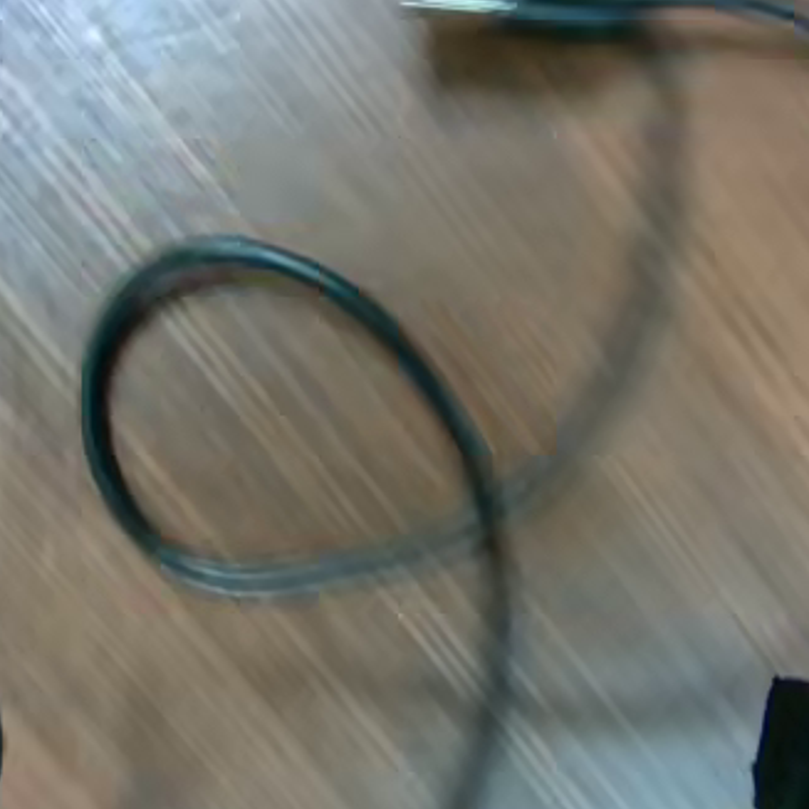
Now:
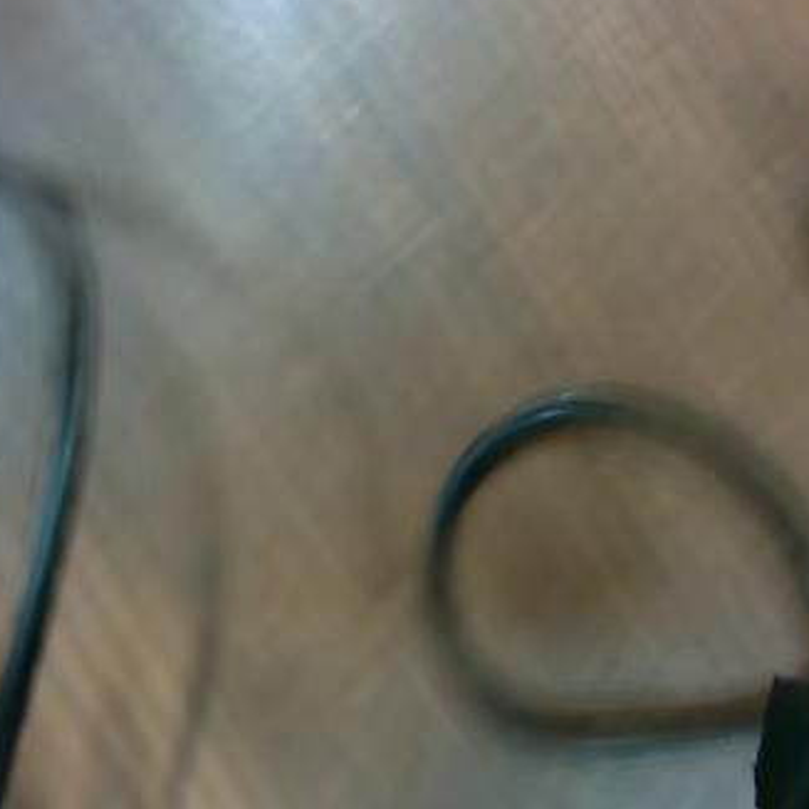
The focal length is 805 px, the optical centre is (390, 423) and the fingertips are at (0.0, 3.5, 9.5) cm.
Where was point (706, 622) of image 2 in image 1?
[355, 466]
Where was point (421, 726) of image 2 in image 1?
[95, 585]
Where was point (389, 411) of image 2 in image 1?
[22, 304]
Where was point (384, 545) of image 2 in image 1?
[39, 430]
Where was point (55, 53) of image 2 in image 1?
out of view
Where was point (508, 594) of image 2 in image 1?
[166, 456]
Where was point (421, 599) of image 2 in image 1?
[84, 467]
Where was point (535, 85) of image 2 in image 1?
out of view
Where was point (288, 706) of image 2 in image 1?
out of view
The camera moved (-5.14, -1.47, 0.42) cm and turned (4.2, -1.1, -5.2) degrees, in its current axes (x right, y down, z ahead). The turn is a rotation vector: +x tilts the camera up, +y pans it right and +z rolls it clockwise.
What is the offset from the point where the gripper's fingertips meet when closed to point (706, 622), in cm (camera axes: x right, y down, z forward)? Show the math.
Same point in image 1: (355, 466)
Lens distortion: small
Corrected for the turn = (355, 466) rotated by (-4.2, 1.1, 5.2) degrees = (364, 523)
Parallax in x = 364 - 706 = -342 px
Pixels from centre = 364 - 390 = -26 px
Depth = (focal length * move right - pixels from centre * move ahead) / parallax = (805 * (-5.14) - (-26) * 0.42) / (-342) = (-4137.7 - (-10.92)) / (-342) = -4126.78 / (-342) = 12.1 cm
Right of the camera = (x - centre x) * depth / focal length = (706 - 390) * 12.1 / 805 = 4.7 cm
Down from the camera = (y - centre y) * depth / focal length = (622 - 423) * 12.1 / 805 = 3.0 cm
From the fingertips = (right, down, depth) - fingertips = (4.7, 3.0, 12.1) - (0.0, 3.5, 9.5) = (4.7, -0.5, 2.6) cm
If I closed now, would that point be between the fingertips? no
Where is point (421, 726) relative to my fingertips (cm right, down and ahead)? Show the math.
Same point in image 1: (95, 585)
Lens distortion: small
Corrected for the turn = (95, 585) rotated by (-4.2, 1.1, 5.2) degrees = (91, 619)
Parallax in x = 91 - 421 = -330 px
Pixels from centre = 91 - 390 = -299 px
Depth = (focal length * move right - pixels from centre * move ahead) / parallax = (805 * (-5.14) - (-299) * 0.42) / (-330) = (-4137.7 - (-125.58)) / (-330) = -4012.12 / (-330) = 12.2 cm
Right of the camera = (x - centre x) * depth / focal length = (421 - 390) * 12.2 / 805 = 0.5 cm
Down from the camera = (y - centre y) * depth / focal length = (726 - 423) * 12.2 / 805 = 4.6 cm
From the fingertips = (right, down, depth) - fingertips = (0.5, 4.6, 12.2) - (0.0, 3.5, 9.5) = (0.5, 1.1, 2.7) cm
If I closed now, would that point be between the fingertips? no
